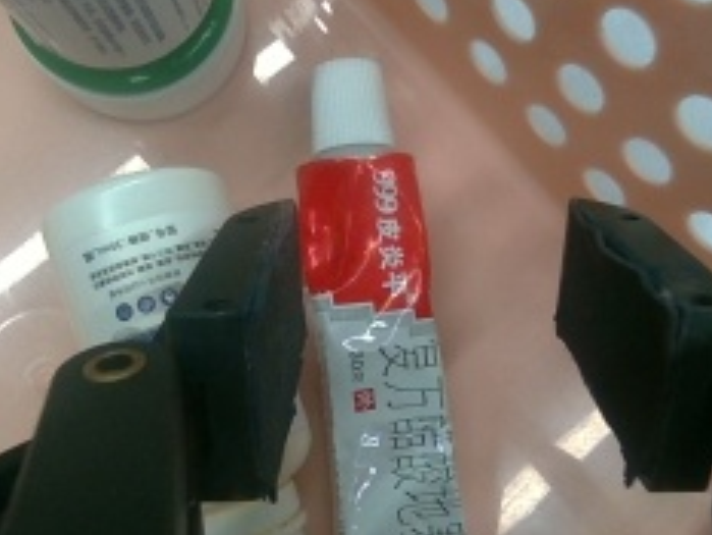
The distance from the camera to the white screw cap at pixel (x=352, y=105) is 4.6 inches.
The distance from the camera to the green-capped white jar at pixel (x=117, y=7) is 3.9 inches.
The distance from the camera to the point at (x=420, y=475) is 4.4 inches.
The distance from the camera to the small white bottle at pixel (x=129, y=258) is 4.0 inches.
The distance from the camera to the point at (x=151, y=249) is 4.0 inches.
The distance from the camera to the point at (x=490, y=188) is 5.3 inches.
